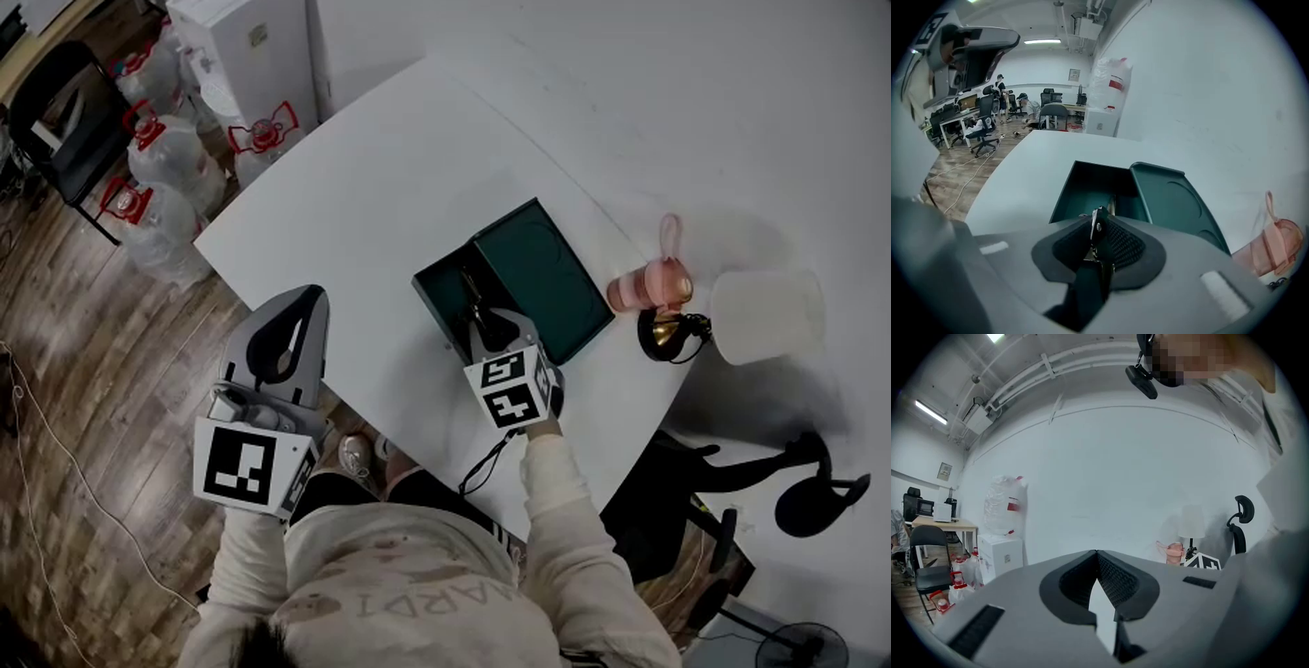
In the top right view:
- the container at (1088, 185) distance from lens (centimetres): 22.4
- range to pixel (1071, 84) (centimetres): 395.3
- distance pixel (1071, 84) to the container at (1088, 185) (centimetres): 575.9
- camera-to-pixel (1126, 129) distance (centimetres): 79.1
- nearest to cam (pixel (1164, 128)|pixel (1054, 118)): pixel (1164, 128)
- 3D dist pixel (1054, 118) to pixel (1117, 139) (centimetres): 285.3
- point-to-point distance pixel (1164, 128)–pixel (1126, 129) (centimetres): 40.3
